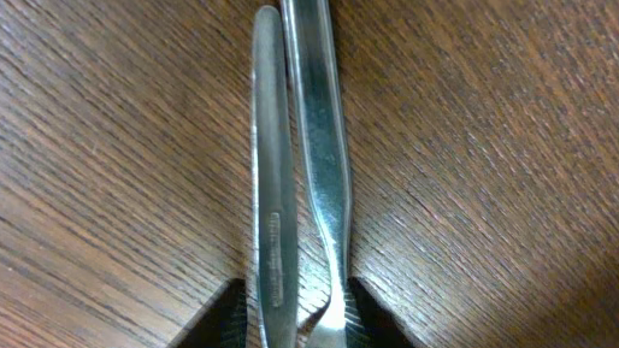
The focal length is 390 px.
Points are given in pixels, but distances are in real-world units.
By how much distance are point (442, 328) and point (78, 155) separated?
4.00 inches

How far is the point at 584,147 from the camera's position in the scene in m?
0.088

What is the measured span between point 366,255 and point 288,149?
35 mm

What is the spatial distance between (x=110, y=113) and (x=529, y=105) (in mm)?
88

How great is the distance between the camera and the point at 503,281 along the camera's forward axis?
0.339 feet

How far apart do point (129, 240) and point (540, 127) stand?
9.7 centimetres

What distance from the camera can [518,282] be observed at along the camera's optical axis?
104 millimetres

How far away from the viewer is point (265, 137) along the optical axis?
0.081 metres

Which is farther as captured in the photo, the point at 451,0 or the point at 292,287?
the point at 292,287

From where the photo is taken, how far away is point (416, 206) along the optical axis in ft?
0.303

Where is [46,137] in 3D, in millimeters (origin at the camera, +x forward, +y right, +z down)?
(81, -56, -8)

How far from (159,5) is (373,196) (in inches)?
2.35

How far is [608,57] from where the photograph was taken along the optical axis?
0.079 m

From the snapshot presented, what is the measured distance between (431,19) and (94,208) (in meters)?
0.084

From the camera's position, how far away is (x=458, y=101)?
8.2 cm

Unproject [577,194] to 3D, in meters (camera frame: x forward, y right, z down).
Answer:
(0.093, 0.063, 0.005)

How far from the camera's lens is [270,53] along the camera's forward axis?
74 mm

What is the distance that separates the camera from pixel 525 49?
0.078 metres

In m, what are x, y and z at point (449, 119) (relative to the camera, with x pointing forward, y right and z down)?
(0.083, 0.030, -0.012)

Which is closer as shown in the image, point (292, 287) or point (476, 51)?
point (476, 51)
